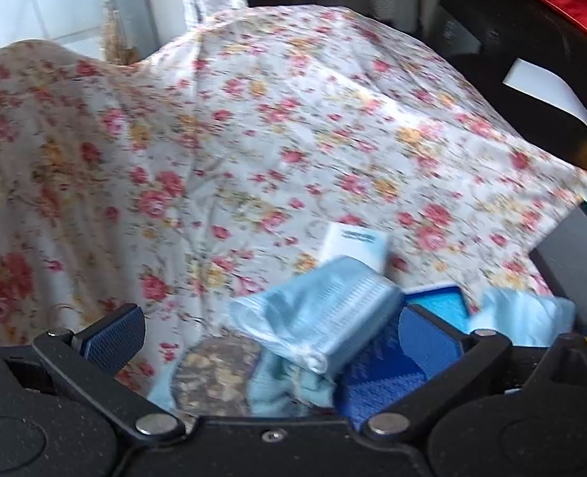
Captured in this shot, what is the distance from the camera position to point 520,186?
0.357 m

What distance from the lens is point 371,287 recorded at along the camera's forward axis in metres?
0.202

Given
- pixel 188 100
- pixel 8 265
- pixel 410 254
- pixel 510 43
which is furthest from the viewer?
pixel 510 43

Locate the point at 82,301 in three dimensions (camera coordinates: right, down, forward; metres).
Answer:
(-0.142, 0.044, 0.237)

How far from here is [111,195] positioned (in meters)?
0.316

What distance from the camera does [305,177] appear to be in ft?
1.273

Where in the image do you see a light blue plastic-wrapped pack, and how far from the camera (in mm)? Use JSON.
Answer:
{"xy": [324, 314], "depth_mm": 191}

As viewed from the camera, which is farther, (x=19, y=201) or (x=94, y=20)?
(x=94, y=20)

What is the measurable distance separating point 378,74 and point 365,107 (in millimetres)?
71

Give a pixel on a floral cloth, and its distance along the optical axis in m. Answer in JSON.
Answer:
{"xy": [217, 125], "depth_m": 0.444}

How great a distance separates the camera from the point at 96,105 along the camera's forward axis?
0.339m

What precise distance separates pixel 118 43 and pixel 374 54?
882 millimetres

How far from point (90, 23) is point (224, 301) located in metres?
1.191

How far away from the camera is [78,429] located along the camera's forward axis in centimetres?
5.4

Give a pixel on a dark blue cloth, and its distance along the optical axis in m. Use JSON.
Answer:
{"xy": [381, 379], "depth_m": 0.205}

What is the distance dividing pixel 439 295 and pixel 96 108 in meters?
0.344

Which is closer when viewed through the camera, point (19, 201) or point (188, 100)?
point (19, 201)

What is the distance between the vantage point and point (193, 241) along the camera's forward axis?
0.338m

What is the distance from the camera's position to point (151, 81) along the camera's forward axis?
0.499 metres

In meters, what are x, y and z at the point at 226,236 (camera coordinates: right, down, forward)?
(-0.059, -0.002, 0.347)
